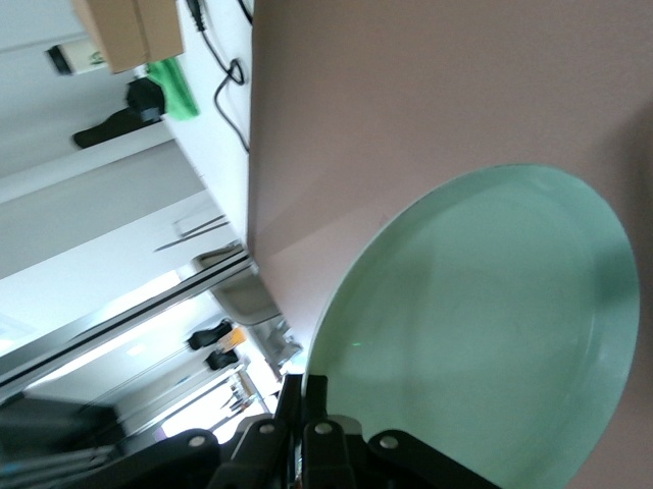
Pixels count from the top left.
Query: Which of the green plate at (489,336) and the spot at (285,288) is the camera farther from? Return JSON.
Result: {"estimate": "spot at (285,288)"}
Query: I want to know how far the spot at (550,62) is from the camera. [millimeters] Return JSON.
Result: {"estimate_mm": 199}
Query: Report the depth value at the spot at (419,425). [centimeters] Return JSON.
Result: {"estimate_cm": 18.3}
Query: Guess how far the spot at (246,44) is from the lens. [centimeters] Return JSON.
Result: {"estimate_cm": 45.9}
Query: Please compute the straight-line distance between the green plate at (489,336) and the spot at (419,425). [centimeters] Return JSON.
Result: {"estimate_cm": 5.3}
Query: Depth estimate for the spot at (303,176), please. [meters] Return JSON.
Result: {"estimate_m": 0.517}
